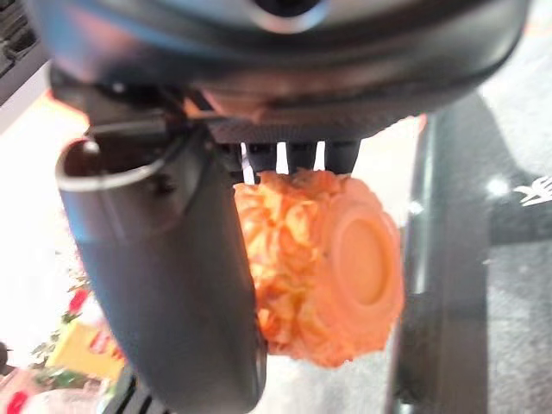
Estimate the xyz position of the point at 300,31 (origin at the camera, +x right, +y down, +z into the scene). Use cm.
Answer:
(0.4, -2.9, 4.1)

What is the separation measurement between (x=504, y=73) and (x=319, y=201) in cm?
22.7

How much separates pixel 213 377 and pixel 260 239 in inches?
1.56

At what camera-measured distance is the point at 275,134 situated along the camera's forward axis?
0.240 feet

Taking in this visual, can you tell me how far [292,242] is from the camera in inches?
3.27

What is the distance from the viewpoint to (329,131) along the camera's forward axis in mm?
71

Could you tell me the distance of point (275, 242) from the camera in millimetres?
83

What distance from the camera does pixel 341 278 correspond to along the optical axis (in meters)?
0.085

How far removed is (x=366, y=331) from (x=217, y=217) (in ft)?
0.221

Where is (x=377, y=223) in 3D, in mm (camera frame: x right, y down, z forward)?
(38, 3, 95)

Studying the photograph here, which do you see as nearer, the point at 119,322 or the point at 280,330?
the point at 119,322

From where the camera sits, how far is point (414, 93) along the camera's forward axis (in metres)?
0.051

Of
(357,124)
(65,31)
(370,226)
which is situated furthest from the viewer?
(370,226)

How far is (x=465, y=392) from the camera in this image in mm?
125

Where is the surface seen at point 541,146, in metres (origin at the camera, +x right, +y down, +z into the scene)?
(0.159, -0.040, 0.154)

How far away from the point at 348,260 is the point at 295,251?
0.063 ft

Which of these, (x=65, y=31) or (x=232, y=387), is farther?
(x=232, y=387)

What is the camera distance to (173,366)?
6.1cm

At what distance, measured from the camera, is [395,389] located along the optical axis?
0.152 metres

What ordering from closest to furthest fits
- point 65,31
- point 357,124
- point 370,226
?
point 65,31, point 357,124, point 370,226

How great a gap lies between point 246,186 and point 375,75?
6.3 cm

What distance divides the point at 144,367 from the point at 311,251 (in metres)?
0.053

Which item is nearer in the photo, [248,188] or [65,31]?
[65,31]
